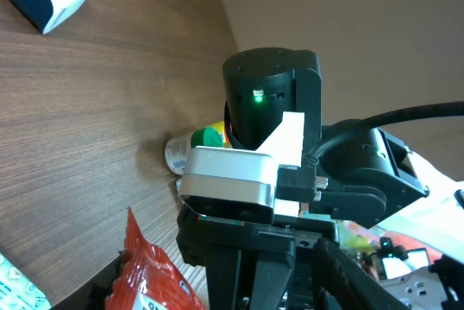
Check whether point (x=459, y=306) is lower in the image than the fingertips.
Yes
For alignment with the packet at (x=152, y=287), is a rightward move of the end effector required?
No
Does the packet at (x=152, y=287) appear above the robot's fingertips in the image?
No
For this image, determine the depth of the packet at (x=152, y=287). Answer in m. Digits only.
0.079
